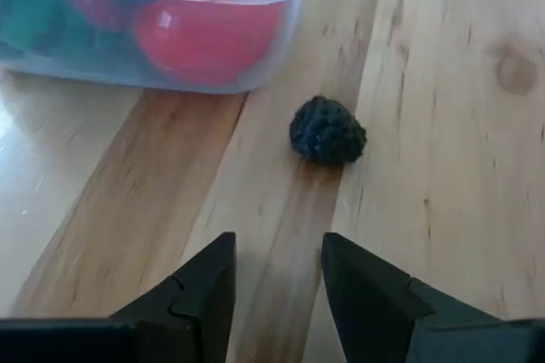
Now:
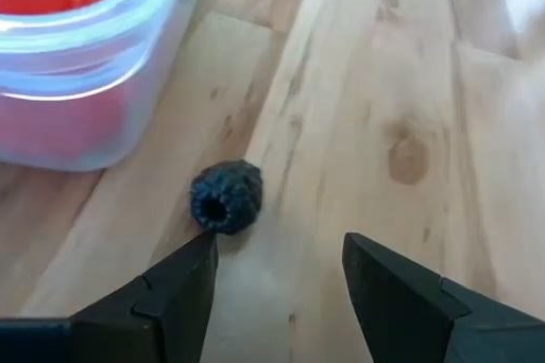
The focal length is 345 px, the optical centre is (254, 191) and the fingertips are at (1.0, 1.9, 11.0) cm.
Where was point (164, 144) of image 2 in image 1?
[291, 73]
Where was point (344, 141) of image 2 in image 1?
[450, 62]
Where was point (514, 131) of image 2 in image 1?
out of view
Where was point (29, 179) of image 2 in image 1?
[189, 104]
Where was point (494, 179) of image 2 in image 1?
out of view
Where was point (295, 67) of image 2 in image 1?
[395, 0]
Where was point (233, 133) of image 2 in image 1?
[347, 62]
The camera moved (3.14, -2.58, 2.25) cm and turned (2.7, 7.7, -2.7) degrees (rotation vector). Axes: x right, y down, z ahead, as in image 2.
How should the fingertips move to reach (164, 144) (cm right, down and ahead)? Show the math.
Same point in image 1: (291, 73)
Lens distortion: small
With the camera's turn undone = (291, 73) rotated by (-2.7, -7.7, 2.7) degrees = (249, 92)
Shift in x = 249 - 164 = 85 px
Pixels from centre = 249 - 254 = -5 px
Depth = (focal length * move right - pixels from centre * move ahead) / shift = (345 * 3.14 - (-5) * 2.25) / 85 = (1083.3 - (-11.25)) / 85 = 1094.55 / 85 = 12.9 cm
Right of the camera = (x - centre x) * depth / focal length = (164 - 254) * 12.9 / 345 = -3.4 cm
Down from the camera = (y - centre y) * depth / focal length = (144 - 191) * 12.9 / 345 = -1.8 cm
From the fingertips = (right, down, depth) - fingertips = (-3.4, -1.8, 12.9) - (1.0, 1.9, 11.0) = (-4.4, -3.7, 1.9) cm
Between the fingers? no
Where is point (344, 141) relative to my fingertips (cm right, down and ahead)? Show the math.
Same point in image 1: (450, 62)
Lens distortion: small
With the camera's turn undone = (450, 62) rotated by (-2.7, -7.7, 2.7) degrees = (395, 95)
Shift in x = 395 - 344 = 51 px
Pixels from centre = 395 - 254 = 141 px
Depth = (focal length * move right - pixels from centre * move ahead) / shift = (345 * 3.14 - 141 * 2.25) / 51 = (1083.3 - 317.25) / 51 = 766.05 / 51 = 15.0 cm
Right of the camera = (x - centre x) * depth / focal length = (344 - 254) * 15.0 / 345 = 3.9 cm
Down from the camera = (y - centre y) * depth / focal length = (141 - 191) * 15.0 / 345 = -2.2 cm
From the fingertips = (right, down, depth) - fingertips = (3.9, -2.2, 15.0) - (1.0, 1.9, 11.0) = (2.9, -4.1, 4.0) cm
Between the fingers? no
